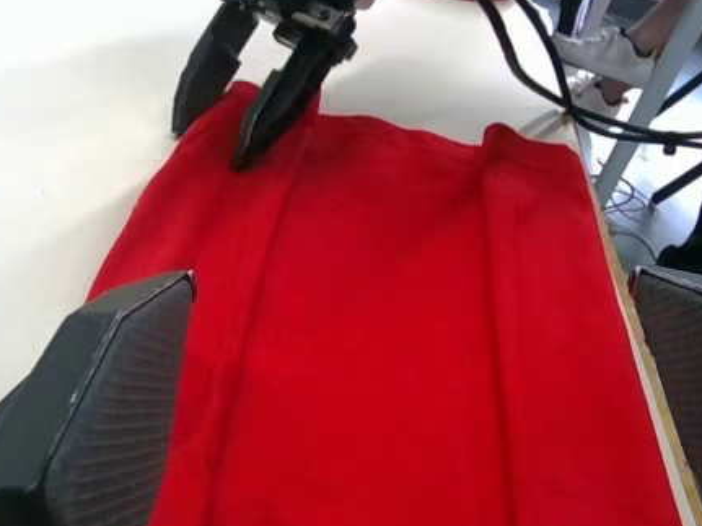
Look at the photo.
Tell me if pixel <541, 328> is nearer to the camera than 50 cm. yes
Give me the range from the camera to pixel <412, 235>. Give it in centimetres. about 29.7 cm
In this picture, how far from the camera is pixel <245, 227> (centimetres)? about 27.6 cm
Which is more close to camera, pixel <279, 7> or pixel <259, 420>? pixel <259, 420>
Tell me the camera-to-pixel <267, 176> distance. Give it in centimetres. about 30.6 cm
